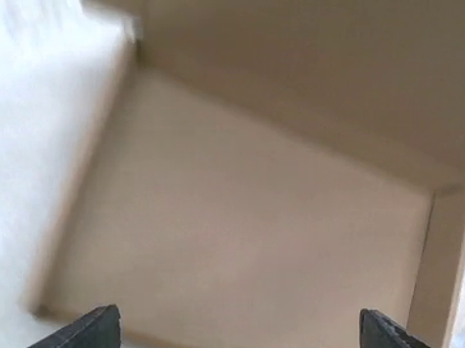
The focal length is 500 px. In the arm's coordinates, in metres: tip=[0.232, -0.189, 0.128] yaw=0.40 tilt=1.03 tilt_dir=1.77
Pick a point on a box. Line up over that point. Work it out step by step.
Box: at (323, 79)
Going straight down, the gripper lands at: (178, 316)
Offset right in the image ≈ 0.050 m
Offset up in the image ≈ 0.104 m
Image right, in the arm's axes = (cos(yaw), sin(yaw)) = (cos(0.40), sin(0.40)) = (0.921, 0.389)
Image up, in the arm's axes = (-sin(yaw), cos(yaw)) = (-0.389, 0.921)
Move = offset right × image right + offset up × image up = 0.050 × (0.921, 0.389) + 0.104 × (-0.389, 0.921) = (0.006, 0.115) m
Goal = tip + move = (0.232, -0.189) + (0.006, 0.115) = (0.238, -0.074) m
Distance to move = √(0.006² + 0.115²) = 0.115 m
Lined up before moving (within 0.02 m)? 0.115 ≥ 0.02, so no
